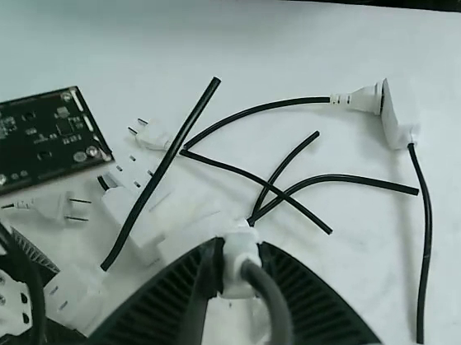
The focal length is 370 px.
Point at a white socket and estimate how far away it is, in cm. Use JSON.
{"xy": [394, 115], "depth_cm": 25.6}
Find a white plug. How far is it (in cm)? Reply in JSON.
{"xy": [236, 276], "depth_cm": 12.4}
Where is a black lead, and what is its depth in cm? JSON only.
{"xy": [308, 100], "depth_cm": 30.4}
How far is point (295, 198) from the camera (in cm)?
26.4
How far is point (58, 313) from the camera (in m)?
0.210
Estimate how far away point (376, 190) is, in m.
0.259
